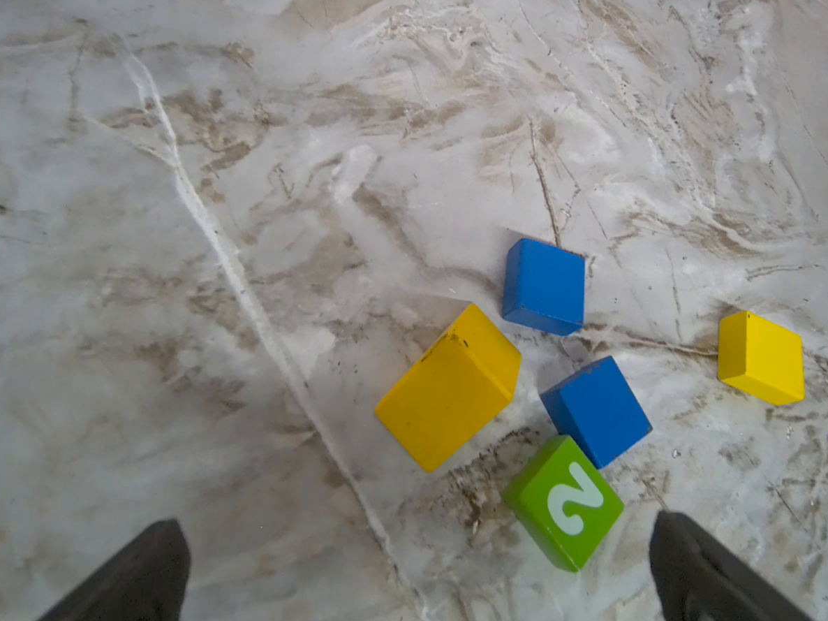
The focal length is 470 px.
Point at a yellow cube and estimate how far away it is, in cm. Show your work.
Pixel: (456, 388)
Opposite edges: (422, 357), (485, 425)
Size in the image = √((485 - 422)² + (425 - 357)²) = 93 px
Real size ≈ 3.0 cm
Depth = focal length · real size / size in the image = 470 · 3.0 / 93 = 15.2 cm
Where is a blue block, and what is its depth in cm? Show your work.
Pixel: (591, 405)
Opposite edges: (565, 434), (632, 393)
Size in the image = √((632 - 565)² + (434 - 393)²) = 79 px
Real size ≈ 3.1 cm
Depth = focal length · real size / size in the image = 470 · 3.1 / 79 = 18.4 cm
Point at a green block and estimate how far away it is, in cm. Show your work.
Pixel: (567, 507)
Opposite edges: (530, 532), (601, 476)
Size in the image = √((601 - 530)² + (532 - 476)²) = 90 px
Real size ≈ 3.2 cm
Depth = focal length · real size / size in the image = 470 · 3.2 / 90 = 16.7 cm
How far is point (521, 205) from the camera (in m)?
0.220
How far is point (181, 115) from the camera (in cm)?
19.1
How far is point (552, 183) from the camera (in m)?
0.230
